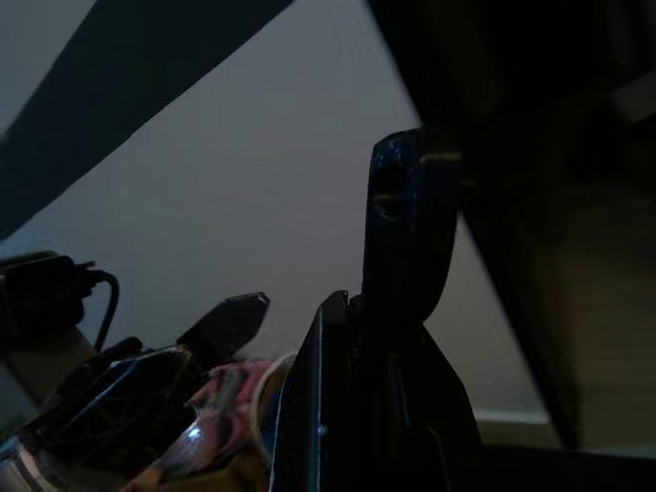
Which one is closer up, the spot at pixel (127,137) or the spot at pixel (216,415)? spot at pixel (127,137)
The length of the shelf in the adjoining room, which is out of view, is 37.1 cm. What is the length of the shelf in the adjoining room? The shelf in the adjoining room is 37.1 cm long.
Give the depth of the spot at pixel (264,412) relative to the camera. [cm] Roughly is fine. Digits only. 100
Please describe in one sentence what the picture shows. The picture shows a dimly lit, tilted view of dark gripper parts holding or overlapping a dark, rounded object in front of a plain grey wall, with pink patterned material at the lower left.
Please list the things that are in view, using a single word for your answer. Gripper, wall, cable, fabric
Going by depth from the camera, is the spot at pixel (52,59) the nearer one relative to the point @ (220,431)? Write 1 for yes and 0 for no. 1
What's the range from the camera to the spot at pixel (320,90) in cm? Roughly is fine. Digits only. 65
